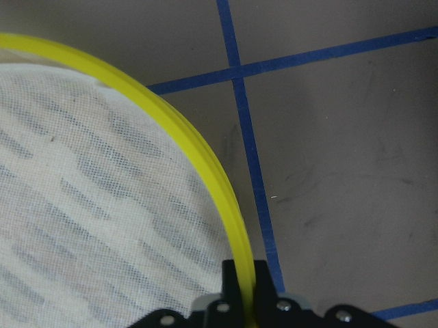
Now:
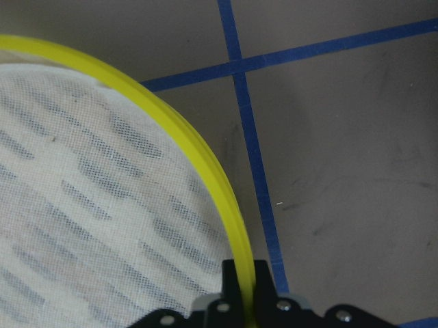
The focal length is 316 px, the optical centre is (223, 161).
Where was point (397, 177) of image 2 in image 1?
[381, 174]
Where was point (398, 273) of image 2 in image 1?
[382, 262]
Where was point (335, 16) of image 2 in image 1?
[325, 28]
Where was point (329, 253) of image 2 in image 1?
[319, 243]
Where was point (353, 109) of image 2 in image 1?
[341, 112]
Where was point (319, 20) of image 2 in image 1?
[311, 31]
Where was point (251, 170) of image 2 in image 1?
[248, 166]
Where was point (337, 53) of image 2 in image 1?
[326, 61]
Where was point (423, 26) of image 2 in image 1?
[405, 37]
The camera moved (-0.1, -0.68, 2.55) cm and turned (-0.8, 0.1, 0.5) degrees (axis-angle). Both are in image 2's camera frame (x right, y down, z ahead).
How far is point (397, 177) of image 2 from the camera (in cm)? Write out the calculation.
Match in image 1: (381, 174)
Lens distortion: small
Corrected for the turn = (381, 174) rotated by (0.8, -0.1, -0.5) degrees = (380, 168)
Parallax in x = 380 - 397 = -17 px
Pixels from centre = 380 - 223 = 157 px
Depth = (focal length * move right - pixels from centre * move ahead) / parallax = (316 * (-0.1) - 157 * 2.55) / (-17) = (-31.6 - 400.35) / (-17) = -431.95 / (-17) = 25.4 cm
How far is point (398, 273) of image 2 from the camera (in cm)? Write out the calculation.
Match in image 1: (382, 262)
Lens distortion: small
Corrected for the turn = (382, 262) rotated by (0.8, -0.1, -0.5) degrees = (381, 256)
Parallax in x = 381 - 398 = -17 px
Pixels from centre = 381 - 223 = 158 px
Depth = (focal length * move right - pixels from centre * move ahead) / parallax = (316 * (-0.1) - 158 * 2.55) / (-17) = (-31.6 - 402.9) / (-17) = -434.5 / (-17) = 25.6 cm
